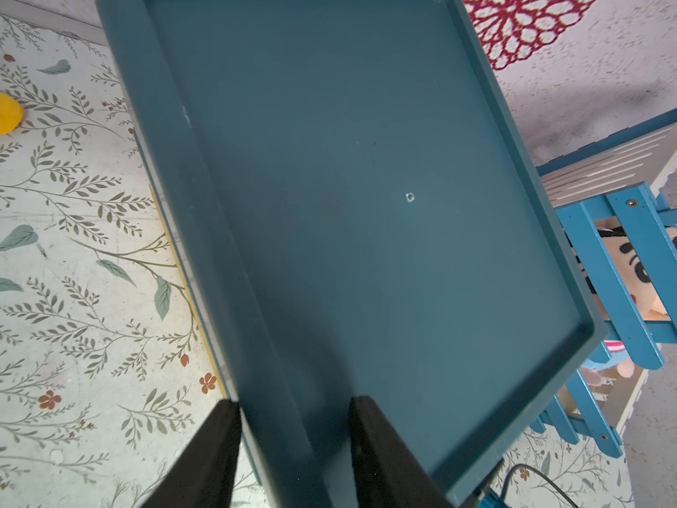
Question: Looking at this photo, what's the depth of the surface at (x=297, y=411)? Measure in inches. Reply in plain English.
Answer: Around 3.3 in.

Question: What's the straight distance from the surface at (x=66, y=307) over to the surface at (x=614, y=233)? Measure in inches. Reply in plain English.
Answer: Somewhere around 22.3 in.

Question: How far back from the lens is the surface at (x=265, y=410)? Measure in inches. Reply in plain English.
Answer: The camera is 3.1 in from the surface at (x=265, y=410).

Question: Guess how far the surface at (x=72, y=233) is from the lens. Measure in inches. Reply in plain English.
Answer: I'd say 9.1 in.

